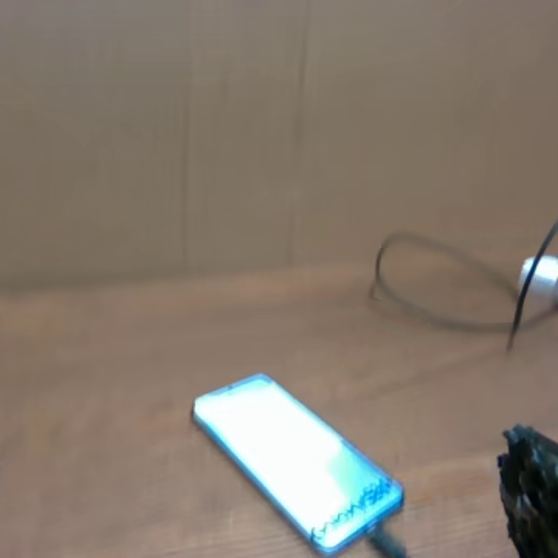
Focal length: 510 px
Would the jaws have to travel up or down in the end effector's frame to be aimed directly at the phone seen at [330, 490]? down
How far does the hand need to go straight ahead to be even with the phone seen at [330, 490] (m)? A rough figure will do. about 0.16 m
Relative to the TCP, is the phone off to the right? yes
